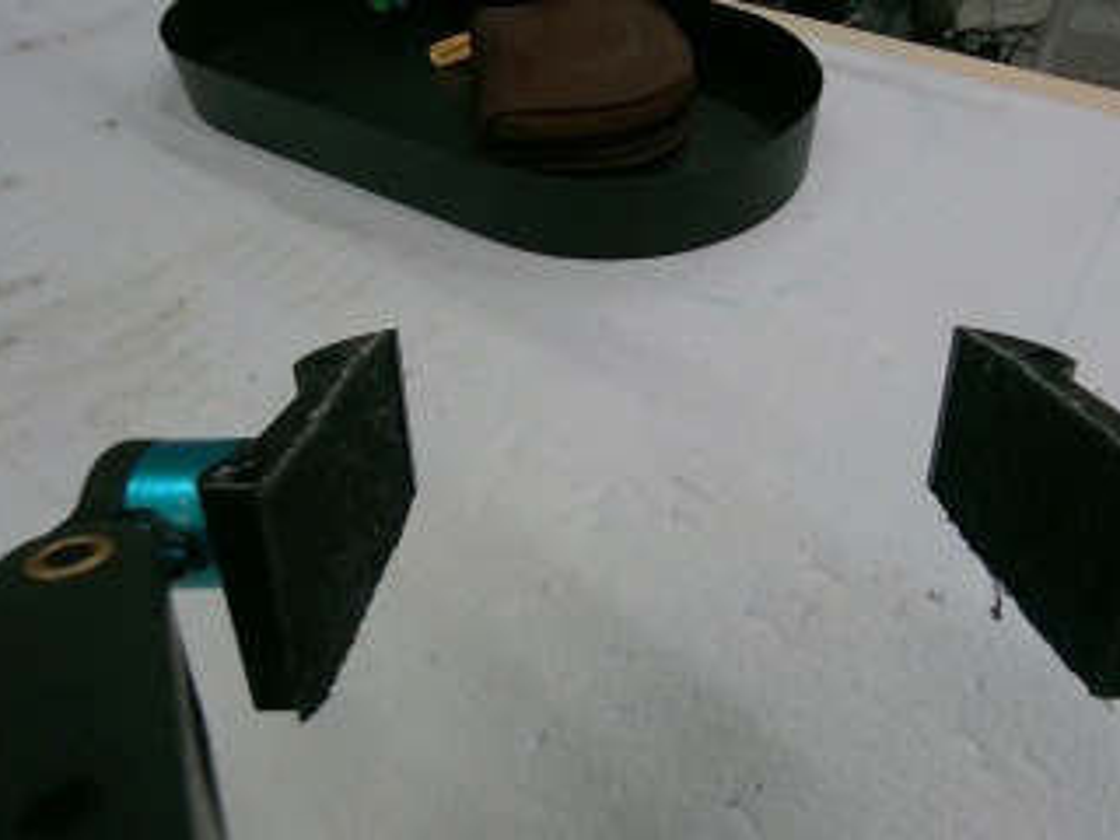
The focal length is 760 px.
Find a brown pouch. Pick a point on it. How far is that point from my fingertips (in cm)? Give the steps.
Where the fingertips would meet: at (672, 463), depth ≈ 11.2 cm
Brown pouch: at (582, 61), depth ≈ 28.5 cm
Ahead = object depth - fingertip depth = 28.5 - 11.2 = 17.3 cm
Right of the fingertips ≈ -2.0 cm
Down from the fingertips ≈ -14.1 cm
Straight-line distance = √(ahead² + right² + down²) = √(17.3² + (-2.0)² + (-14.1)²) = 22.4 cm
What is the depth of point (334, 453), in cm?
8.4
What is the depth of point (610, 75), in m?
0.278
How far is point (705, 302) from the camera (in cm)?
23.6
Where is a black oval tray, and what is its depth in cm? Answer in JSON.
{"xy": [309, 78], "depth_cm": 34.9}
